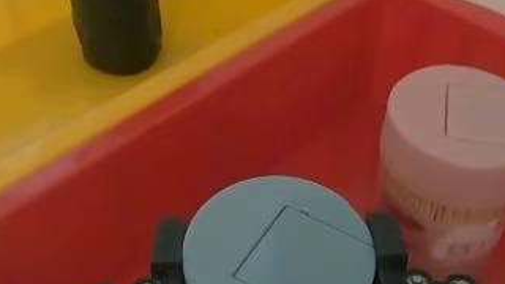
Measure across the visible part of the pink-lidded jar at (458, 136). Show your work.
Actual size ≈ 6.7 cm
Edges: (416, 254), (482, 70)
Size in the image = sqrt((482 - 416)^2 + (254 - 70)^2) = 195 px
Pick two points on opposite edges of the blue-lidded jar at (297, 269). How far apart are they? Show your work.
Actual size ≈ 4.8 cm
Edges: (183, 269), (374, 269)
Size in the image = 374 - 183 = 191 px
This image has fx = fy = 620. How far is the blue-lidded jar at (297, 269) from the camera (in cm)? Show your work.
Distance from the camera = focal length * actual size / size in the image = 620 * 4.8 / 191 = 15.6 cm
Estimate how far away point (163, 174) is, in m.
0.229
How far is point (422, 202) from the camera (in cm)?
19.8
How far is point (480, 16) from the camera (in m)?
0.268
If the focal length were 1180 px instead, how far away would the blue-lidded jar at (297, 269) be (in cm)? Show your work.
Distance from the camera = focal length * actual size / size in the image = 1180 * 4.8 / 191 = 29.7 cm
